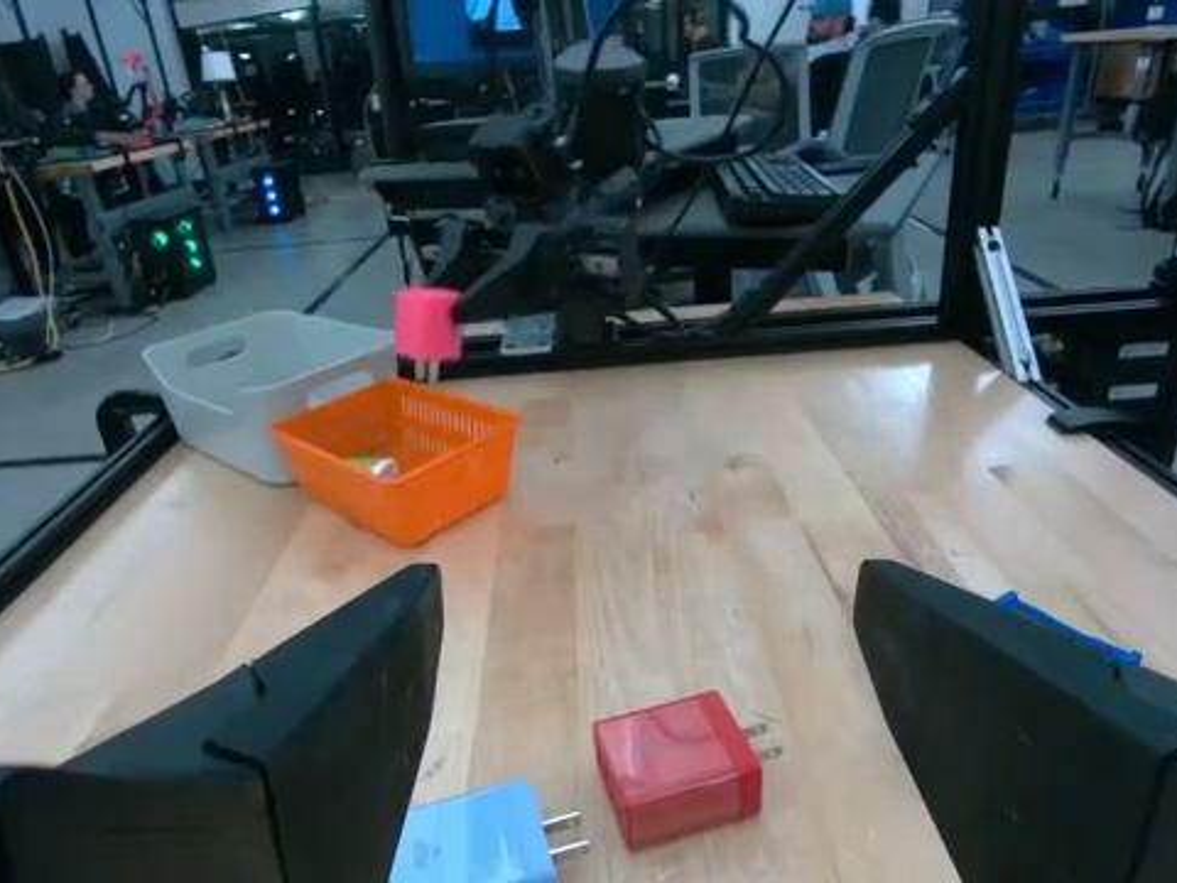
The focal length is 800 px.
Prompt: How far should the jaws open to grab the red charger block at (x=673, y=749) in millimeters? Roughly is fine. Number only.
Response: 57

